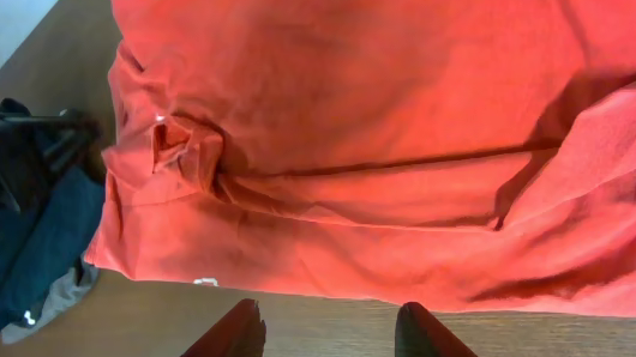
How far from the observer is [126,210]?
473 mm

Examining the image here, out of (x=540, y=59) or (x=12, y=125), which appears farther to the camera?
(x=12, y=125)

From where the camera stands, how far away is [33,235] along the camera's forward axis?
496 mm

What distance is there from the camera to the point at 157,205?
44.1 centimetres

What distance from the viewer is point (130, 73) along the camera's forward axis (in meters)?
0.46

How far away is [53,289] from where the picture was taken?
0.52 meters

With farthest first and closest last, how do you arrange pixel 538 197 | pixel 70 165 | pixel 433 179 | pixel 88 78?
1. pixel 88 78
2. pixel 70 165
3. pixel 433 179
4. pixel 538 197

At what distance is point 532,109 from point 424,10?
101 millimetres

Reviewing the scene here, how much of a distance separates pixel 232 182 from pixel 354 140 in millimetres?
135

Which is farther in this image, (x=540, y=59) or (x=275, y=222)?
(x=275, y=222)

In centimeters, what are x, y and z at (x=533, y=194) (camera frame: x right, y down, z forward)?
(11.4, 0.9, 20.3)

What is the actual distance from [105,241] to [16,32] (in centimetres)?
49.6

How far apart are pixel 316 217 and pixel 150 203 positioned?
0.768 feet

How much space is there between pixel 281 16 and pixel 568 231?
0.903 feet

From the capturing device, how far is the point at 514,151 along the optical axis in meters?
0.23

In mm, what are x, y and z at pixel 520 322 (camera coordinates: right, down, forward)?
(118, 85, 224)

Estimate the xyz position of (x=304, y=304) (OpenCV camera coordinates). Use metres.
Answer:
(-0.011, 0.104, 0.320)

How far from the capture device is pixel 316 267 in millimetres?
308

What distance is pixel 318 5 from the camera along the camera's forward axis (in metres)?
0.32

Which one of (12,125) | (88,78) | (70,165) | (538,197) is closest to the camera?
(538,197)

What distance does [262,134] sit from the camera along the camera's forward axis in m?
0.35

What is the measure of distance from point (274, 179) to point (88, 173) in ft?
1.16
